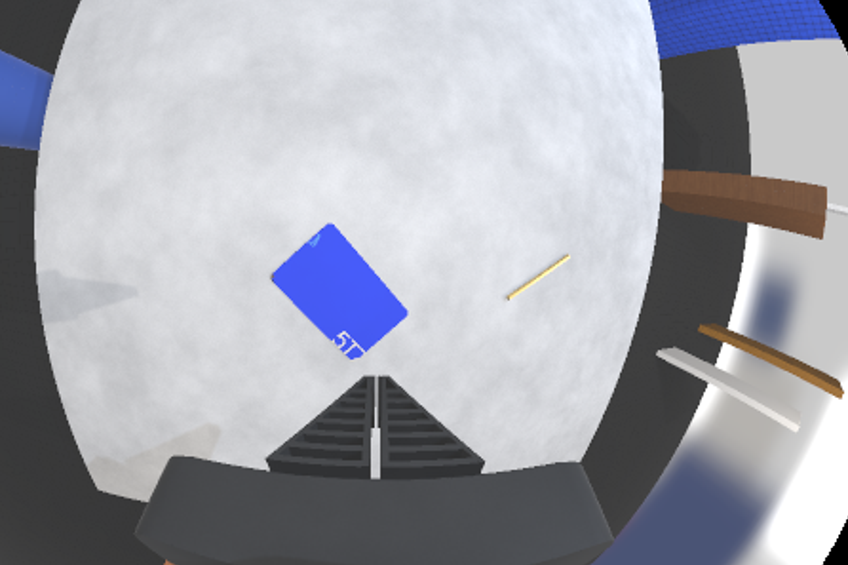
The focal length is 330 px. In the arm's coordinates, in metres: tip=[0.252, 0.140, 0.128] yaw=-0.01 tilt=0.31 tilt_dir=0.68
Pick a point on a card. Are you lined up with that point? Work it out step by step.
Card: at (339, 292)
Spot straight below the gripper: (342, 306)
Gap right in the picture: about -0.002 m
Gap up in the picture: about 0.010 m
Picture right, in the arm's axes = (cos(yaw), sin(yaw)) = (cos(-0.01), sin(-0.01)) = (1.000, -0.010)
Picture up, in the arm's axes = (-sin(yaw), cos(yaw)) = (0.010, 1.000)
Move = gap right * picture right + gap up * picture up = -0.002 * (1.000, -0.010) + 0.010 * (0.010, 1.000) = (-0.002, 0.010) m
Goal = tip + move = (0.252, 0.140) + (-0.002, 0.010) = (0.250, 0.150) m
Distance to move = sqrt((-0.002)^2 + 0.010^2) = 0.010 m
Lined up (within 0.02 m)? 0.010 < 0.02, so yes
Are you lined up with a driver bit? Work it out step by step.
Driver bit: at (539, 276)
Spot straight below the gripper: (342, 306)
Gap right in the picture: about 0.163 m
Gap up in the picture: about 0.015 m
Picture right, in the arm's axes = (cos(yaw), sin(yaw)) = (cos(-0.01), sin(-0.01)) = (1.000, -0.010)
Picture up, in the arm's axes = (-sin(yaw), cos(yaw)) = (0.010, 1.000)
Move = gap right * picture right + gap up * picture up = 0.163 * (1.000, -0.010) + 0.015 * (0.010, 1.000) = (0.163, 0.013) m
Goal = tip + move = (0.252, 0.140) + (0.163, 0.013) = (0.415, 0.153) m
Distance to move = sqrt(0.163^2 + 0.013^2) = 0.164 m
Lined up (within 0.02 m)? 0.164 >= 0.02, so no
